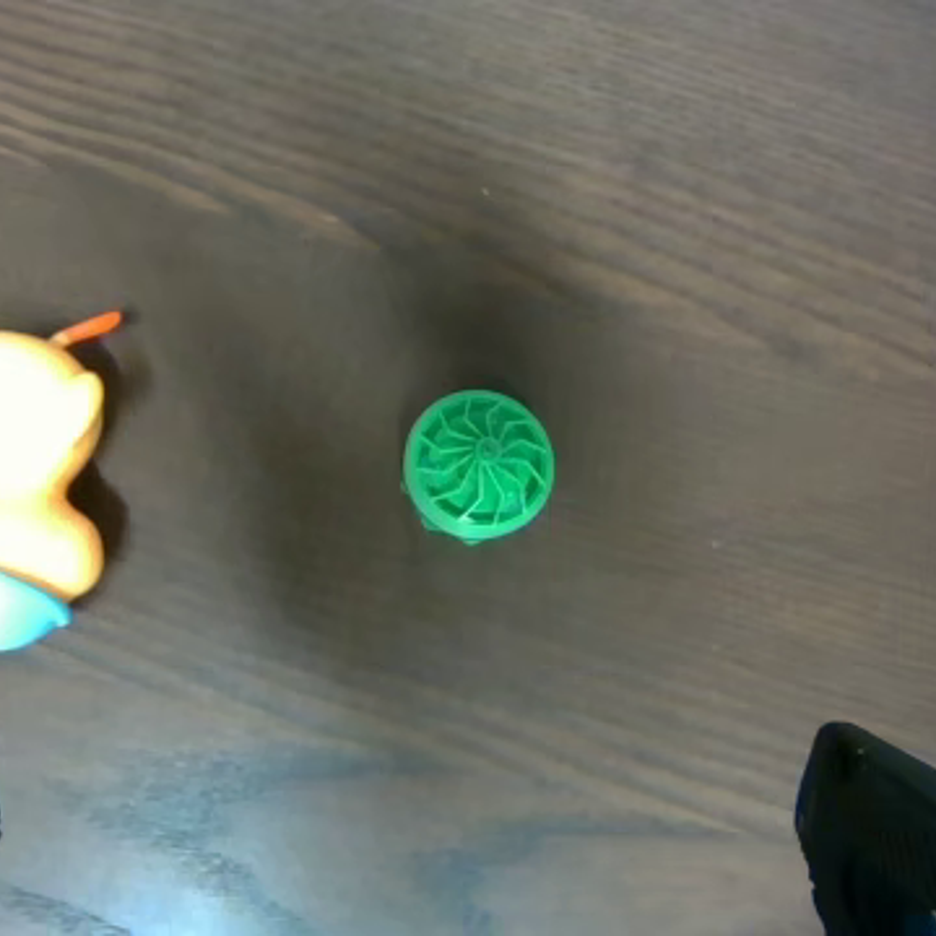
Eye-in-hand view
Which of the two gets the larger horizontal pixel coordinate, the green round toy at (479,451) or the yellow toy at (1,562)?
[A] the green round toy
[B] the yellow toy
A
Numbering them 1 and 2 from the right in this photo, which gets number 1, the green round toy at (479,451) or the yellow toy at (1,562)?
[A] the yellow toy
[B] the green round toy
B
